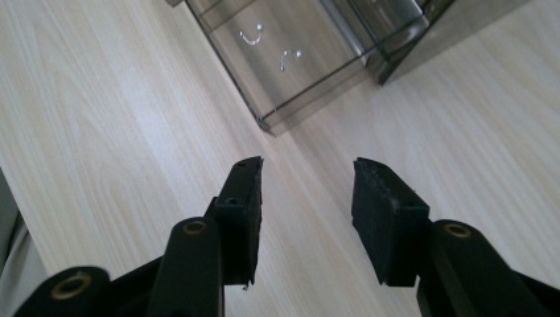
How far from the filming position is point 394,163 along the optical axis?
19.1 cm

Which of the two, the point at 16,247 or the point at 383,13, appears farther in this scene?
the point at 16,247

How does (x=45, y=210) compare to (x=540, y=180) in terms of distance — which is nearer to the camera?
(x=540, y=180)

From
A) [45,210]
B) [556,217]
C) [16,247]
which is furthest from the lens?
[16,247]

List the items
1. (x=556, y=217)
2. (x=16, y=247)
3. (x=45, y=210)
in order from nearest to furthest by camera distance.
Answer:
(x=556, y=217)
(x=45, y=210)
(x=16, y=247)

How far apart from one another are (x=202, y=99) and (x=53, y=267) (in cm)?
15.9

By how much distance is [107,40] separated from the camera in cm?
21.3

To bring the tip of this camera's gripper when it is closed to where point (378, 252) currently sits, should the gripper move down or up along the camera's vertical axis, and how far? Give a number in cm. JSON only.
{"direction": "down", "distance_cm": 1.9}

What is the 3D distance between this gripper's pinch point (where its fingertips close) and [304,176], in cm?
8.3

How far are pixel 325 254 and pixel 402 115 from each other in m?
0.106

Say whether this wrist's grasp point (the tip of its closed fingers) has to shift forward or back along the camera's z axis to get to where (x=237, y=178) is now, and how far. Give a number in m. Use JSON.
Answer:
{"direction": "back", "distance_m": 0.027}

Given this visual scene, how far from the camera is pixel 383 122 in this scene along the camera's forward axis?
193 mm

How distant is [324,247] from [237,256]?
0.419 feet

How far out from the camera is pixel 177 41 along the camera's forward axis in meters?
0.209

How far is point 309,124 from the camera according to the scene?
0.647 ft

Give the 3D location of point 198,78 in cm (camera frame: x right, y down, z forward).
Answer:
(-5.8, -5.7, 20.5)

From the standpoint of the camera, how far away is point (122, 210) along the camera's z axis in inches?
7.94

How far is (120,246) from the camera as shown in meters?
0.200

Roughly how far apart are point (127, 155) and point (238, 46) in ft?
0.364

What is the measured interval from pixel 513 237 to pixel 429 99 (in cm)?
10.2

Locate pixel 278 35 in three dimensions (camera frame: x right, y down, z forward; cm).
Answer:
(-0.1, -8.7, 20.3)

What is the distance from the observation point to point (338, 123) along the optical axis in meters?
0.196

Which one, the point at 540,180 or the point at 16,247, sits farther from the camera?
the point at 16,247

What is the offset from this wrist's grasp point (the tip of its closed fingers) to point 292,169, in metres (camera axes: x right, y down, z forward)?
(0.000, 0.001, 0.083)

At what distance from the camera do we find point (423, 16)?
12.6 centimetres

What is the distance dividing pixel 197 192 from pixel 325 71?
122mm

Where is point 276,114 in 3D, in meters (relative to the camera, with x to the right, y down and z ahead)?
(-0.002, -0.030, 0.199)
